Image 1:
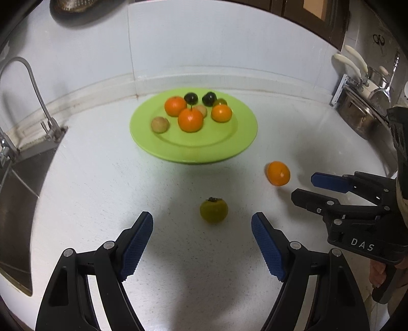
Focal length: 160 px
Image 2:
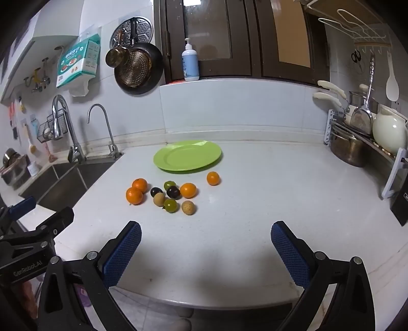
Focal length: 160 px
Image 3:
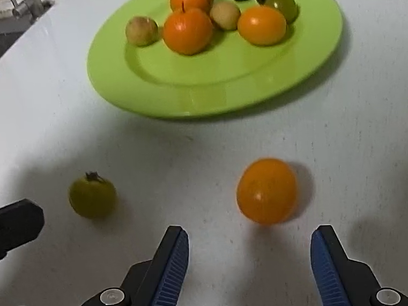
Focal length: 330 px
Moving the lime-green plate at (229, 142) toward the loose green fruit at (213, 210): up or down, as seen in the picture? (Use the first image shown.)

Down.

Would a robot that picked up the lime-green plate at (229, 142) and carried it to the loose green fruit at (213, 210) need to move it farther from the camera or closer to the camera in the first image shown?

Closer.

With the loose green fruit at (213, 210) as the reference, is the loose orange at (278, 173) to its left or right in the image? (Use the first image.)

Right.

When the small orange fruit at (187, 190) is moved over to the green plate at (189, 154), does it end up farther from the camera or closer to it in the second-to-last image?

Farther.

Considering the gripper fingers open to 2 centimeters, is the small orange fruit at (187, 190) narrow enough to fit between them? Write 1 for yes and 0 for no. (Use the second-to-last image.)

0

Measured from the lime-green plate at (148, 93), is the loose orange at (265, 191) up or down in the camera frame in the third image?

Down.

